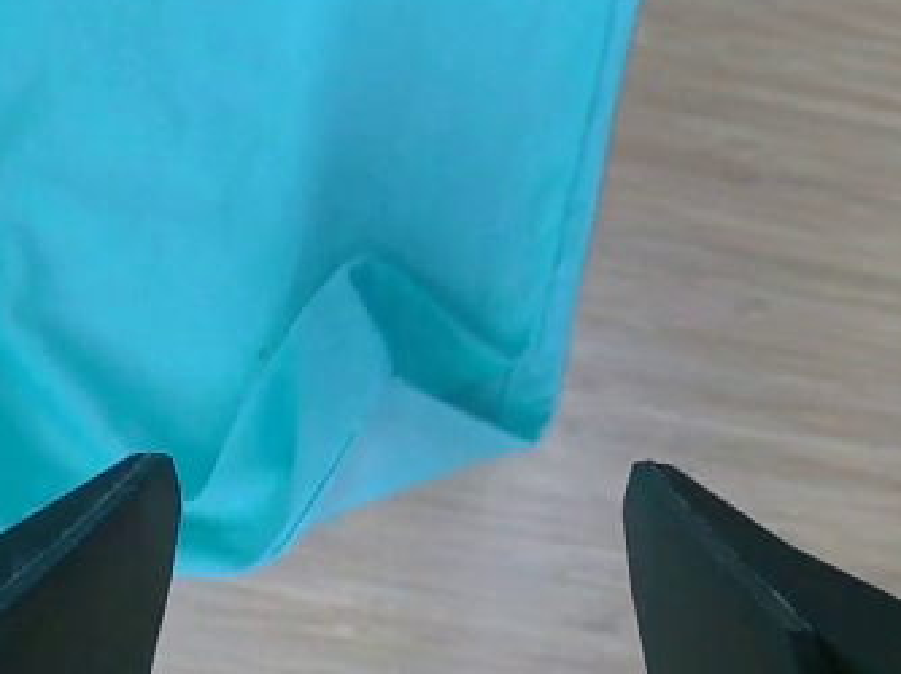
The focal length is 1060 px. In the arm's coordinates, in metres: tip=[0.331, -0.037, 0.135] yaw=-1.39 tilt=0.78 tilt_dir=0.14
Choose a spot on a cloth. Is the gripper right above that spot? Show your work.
Cloth: at (60, 87)
Where the gripper would land: (382, 377)
Offset right in the image ≈ -0.079 m
Offset up in the image ≈ 0.071 m
Image right, in the arm's axes = (cos(yaw), sin(yaw)) = (cos(-1.39), sin(-1.39)) = (0.180, -0.984)
Image up, in the arm's axes = (-sin(yaw), cos(yaw)) = (0.984, 0.180)
Move = offset right * image right + offset up * image up = -0.079 * (0.180, -0.984) + 0.071 * (0.984, 0.180) = (0.056, 0.091) m
Goal = tip + move = (0.331, -0.037) + (0.056, 0.091) = (0.387, 0.054) m
Distance to move = sqrt(0.056^2 + 0.091^2) = 0.107 m
Lined up (within 0.02 m)? 0.107 >= 0.02, so no
